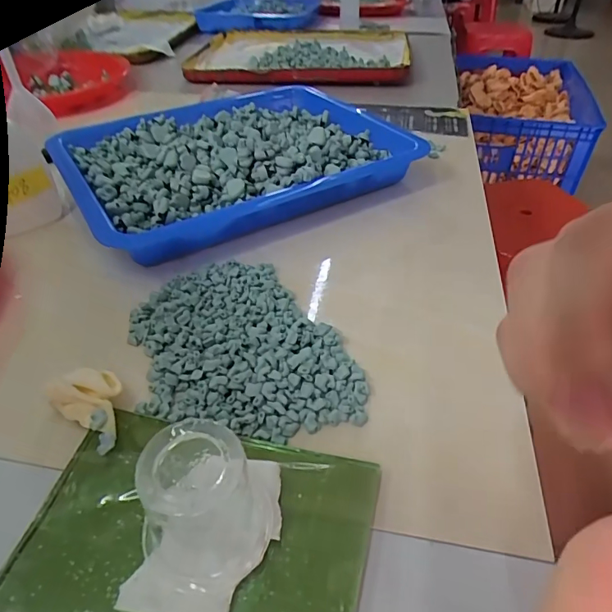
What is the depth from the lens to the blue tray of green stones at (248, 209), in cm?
31.6
